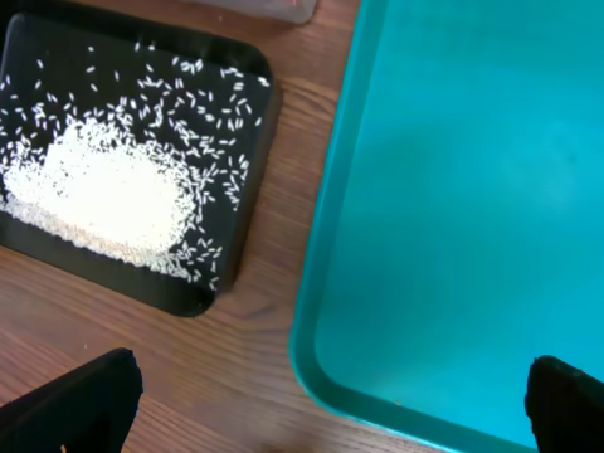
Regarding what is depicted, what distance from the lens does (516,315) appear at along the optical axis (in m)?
0.261

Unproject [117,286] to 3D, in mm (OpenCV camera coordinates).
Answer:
(-141, 46, 327)

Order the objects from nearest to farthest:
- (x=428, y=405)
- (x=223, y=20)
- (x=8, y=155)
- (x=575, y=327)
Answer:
1. (x=575, y=327)
2. (x=428, y=405)
3. (x=223, y=20)
4. (x=8, y=155)

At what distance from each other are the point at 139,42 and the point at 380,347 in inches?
11.61

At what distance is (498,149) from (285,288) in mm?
180

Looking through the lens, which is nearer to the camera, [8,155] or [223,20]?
[223,20]

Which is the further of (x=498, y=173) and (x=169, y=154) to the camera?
(x=169, y=154)

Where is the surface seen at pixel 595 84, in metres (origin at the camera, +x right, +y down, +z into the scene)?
(0.183, -0.088, 0.238)

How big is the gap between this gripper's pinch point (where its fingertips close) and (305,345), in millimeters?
212

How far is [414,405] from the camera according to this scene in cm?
28.5

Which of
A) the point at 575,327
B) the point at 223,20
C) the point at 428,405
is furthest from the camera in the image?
the point at 223,20

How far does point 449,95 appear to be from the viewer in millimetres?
264

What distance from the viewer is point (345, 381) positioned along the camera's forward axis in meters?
0.299

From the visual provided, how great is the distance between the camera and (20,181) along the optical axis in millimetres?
369

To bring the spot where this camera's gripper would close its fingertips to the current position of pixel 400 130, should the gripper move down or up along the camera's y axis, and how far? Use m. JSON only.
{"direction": "up", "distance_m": 0.100}

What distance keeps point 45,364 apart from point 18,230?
0.398 feet

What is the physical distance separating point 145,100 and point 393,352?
0.881 feet

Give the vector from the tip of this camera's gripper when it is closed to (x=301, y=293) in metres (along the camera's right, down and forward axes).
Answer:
(-0.007, 0.014, 0.196)

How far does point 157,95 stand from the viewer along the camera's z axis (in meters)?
0.325

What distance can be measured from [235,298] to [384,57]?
20.8cm

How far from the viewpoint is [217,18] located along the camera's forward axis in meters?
0.310

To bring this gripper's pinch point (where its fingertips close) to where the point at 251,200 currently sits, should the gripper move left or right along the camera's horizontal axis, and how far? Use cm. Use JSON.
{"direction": "left", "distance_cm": 4.3}

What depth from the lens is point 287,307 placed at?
0.311 meters

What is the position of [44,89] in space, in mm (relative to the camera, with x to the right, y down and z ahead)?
(-212, -113, 355)

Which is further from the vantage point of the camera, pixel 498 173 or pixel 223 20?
pixel 223 20

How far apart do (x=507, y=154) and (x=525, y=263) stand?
7.3 centimetres

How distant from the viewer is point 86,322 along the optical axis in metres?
0.366
